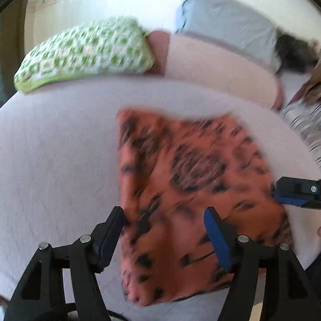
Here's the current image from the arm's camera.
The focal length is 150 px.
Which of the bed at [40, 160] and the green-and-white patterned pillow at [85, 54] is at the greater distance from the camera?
the green-and-white patterned pillow
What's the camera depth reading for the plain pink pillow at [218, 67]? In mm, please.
about 439 mm
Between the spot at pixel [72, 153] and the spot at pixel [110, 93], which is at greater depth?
the spot at pixel [110, 93]
